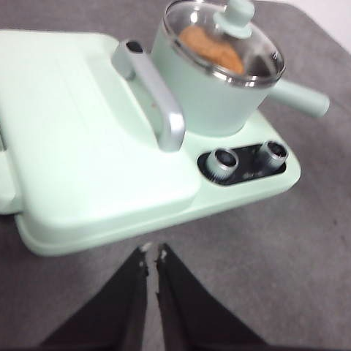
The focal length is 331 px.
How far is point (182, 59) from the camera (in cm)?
35.2
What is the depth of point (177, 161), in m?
0.332
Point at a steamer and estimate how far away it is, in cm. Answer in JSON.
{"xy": [207, 99], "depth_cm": 36.7}
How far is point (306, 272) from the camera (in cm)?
41.0
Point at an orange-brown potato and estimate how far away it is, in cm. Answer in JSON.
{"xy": [208, 47], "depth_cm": 37.1}
